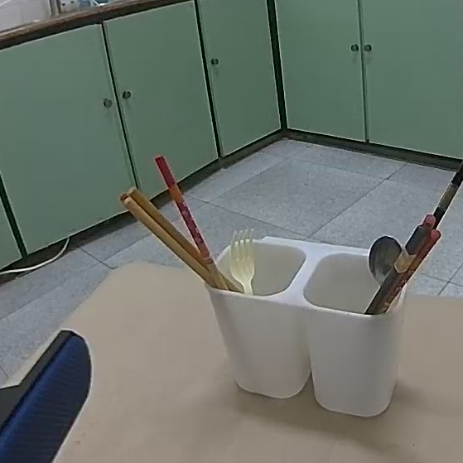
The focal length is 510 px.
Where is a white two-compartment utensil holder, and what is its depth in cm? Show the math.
Pixel: (301, 323)
Edge pixels: (215, 313), (400, 337)
Apparent size = √((400 − 215)² + (337 − 313)²) = 187 px
Real size ≈ 13.9 cm
Depth = focal length × real size ÷ apparent size = 510 × 13.9 ÷ 187 = 37.9 cm
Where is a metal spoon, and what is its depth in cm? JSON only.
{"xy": [378, 252], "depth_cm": 37.5}
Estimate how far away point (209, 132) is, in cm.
206.4
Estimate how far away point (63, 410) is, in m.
0.094
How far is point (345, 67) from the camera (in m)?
2.093
